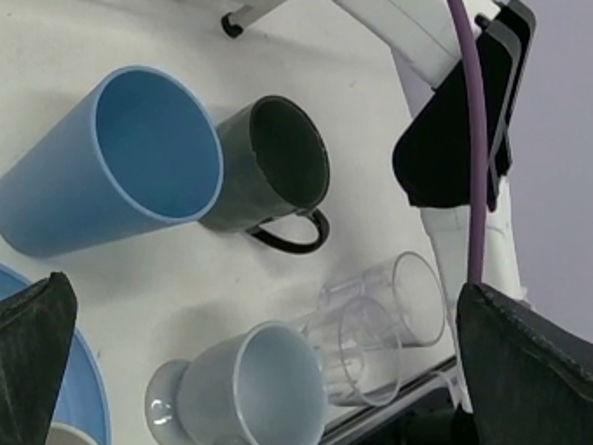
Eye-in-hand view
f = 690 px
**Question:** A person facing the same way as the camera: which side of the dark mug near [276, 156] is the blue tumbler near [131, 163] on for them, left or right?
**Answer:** Left

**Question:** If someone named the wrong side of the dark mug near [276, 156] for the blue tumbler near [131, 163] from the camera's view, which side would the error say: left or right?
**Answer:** Right

